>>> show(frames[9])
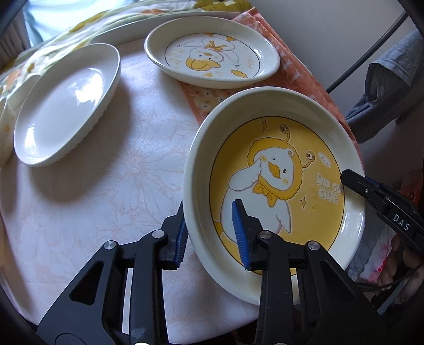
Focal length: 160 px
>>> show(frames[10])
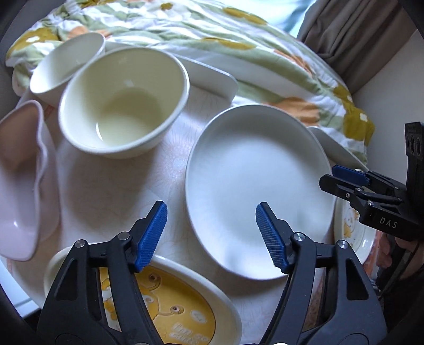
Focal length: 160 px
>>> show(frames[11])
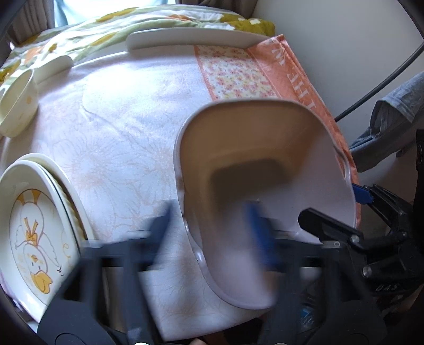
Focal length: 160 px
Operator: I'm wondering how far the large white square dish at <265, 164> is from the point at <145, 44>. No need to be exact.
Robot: 26 cm
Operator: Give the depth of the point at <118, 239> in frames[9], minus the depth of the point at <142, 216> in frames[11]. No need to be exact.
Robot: -2 cm
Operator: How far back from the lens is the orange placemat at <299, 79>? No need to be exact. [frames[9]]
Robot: 17 cm
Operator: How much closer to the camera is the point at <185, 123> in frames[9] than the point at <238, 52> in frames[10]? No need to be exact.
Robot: 25 cm
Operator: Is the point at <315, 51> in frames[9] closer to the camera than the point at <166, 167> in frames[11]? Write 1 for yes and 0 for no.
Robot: 0
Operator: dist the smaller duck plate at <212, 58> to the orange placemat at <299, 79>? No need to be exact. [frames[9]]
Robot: 12 cm
